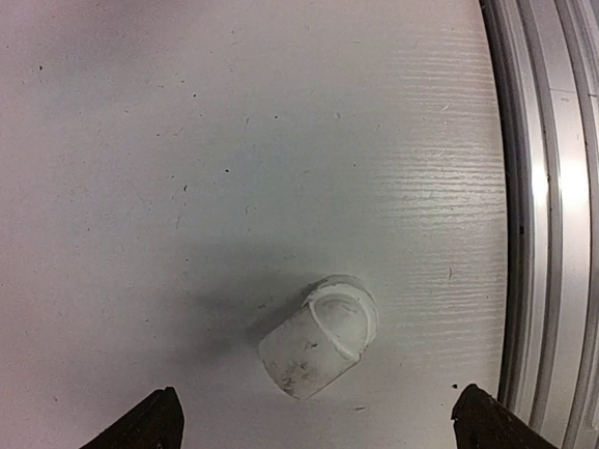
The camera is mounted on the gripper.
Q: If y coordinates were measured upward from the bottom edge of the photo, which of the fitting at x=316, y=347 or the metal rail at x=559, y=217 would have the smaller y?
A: the fitting
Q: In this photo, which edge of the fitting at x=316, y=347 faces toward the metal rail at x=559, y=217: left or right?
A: right
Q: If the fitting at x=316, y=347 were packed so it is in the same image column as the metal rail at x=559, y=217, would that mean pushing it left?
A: no
